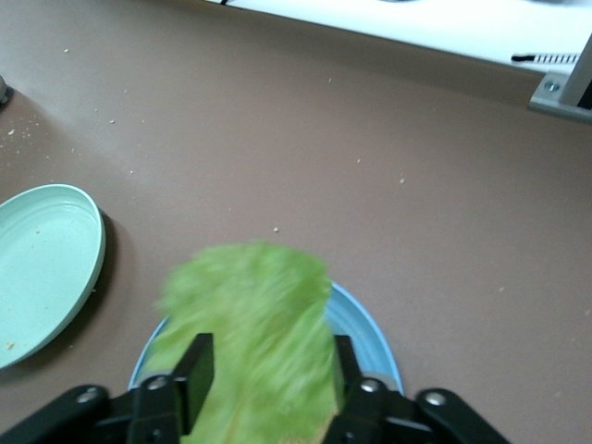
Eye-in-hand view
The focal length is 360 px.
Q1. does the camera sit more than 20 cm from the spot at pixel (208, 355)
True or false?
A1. False.

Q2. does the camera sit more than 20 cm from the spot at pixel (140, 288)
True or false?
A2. True.

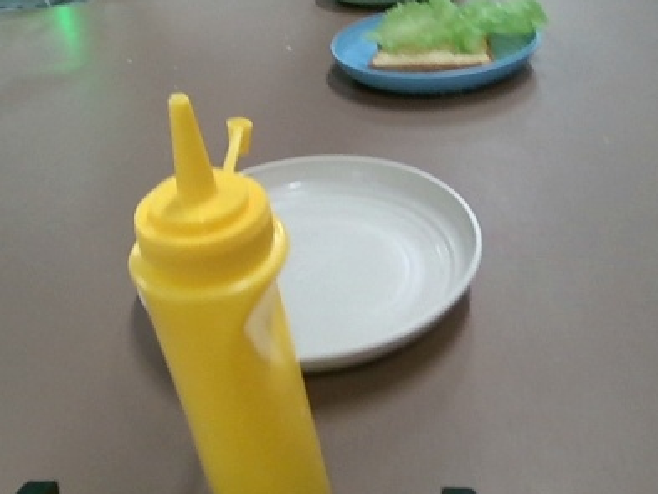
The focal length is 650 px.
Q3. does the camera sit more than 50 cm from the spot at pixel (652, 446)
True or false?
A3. False.

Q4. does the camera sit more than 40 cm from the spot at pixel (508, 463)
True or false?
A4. False.

